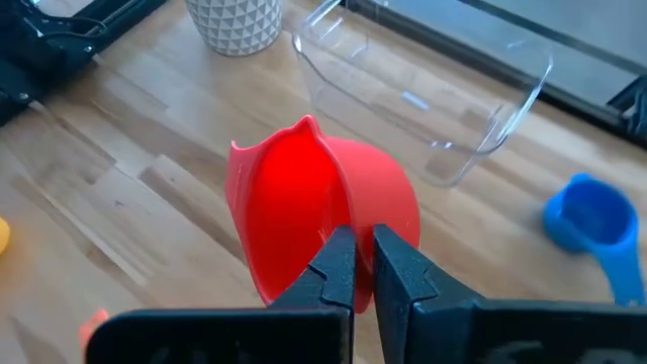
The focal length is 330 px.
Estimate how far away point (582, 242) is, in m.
0.34
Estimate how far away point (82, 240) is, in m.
0.39
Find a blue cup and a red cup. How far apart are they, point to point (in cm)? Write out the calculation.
Blue cup: at (589, 211), depth ≈ 35.8 cm
Red cup: at (313, 182), depth ≈ 15.9 cm
Offset in the image plane ≈ 29.7 cm
Depth offset = 35.8 - 15.9 = 19.9 cm
Straight-line distance = √(offset in the image plane² + depth offset²) = √(29.7² + 19.9²) = 35.8 cm
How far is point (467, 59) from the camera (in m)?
0.48
